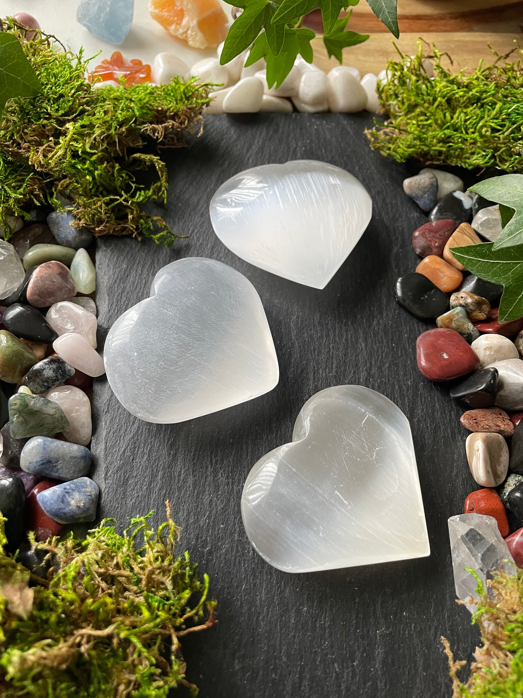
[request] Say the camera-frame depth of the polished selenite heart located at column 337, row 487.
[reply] Approx. 27 cm
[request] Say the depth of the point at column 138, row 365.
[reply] Approx. 28 cm
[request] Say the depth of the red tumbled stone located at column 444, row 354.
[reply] Approx. 29 cm
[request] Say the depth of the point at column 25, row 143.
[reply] Approx. 31 cm
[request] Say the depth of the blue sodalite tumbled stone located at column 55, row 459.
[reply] Approx. 28 cm
